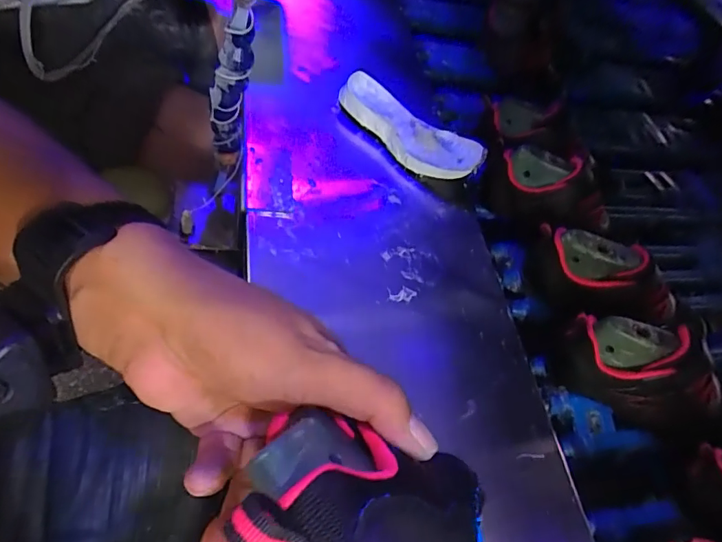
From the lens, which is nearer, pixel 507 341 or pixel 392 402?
pixel 392 402

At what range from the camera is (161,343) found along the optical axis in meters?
0.191

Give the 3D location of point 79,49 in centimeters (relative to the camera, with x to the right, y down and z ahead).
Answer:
(-29.7, -23.3, 49.6)

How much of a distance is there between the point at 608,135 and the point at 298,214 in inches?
21.30

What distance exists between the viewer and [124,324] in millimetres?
197

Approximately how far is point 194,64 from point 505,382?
2.035ft

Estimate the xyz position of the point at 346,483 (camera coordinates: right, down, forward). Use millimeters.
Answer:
(-4, 63, 141)

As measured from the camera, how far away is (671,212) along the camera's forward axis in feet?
2.121

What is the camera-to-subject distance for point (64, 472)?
1.184 ft

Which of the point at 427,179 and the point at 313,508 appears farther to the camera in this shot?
the point at 427,179

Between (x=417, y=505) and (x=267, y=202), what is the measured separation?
33.7cm

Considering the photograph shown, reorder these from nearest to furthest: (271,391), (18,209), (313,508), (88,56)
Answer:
(313,508) → (271,391) → (18,209) → (88,56)

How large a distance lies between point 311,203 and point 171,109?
0.234 metres

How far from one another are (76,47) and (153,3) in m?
0.226

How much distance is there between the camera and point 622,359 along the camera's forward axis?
0.411 m

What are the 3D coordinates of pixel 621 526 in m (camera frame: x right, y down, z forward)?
(0.212, 0.208, 0.382)

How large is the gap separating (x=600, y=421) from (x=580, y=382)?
44mm

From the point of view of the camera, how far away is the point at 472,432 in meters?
0.369

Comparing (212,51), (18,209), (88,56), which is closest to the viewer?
(18,209)

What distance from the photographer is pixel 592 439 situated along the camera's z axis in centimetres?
42.6

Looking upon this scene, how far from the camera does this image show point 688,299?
0.545m

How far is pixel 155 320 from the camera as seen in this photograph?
19.0 centimetres

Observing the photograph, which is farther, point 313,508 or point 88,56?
point 88,56
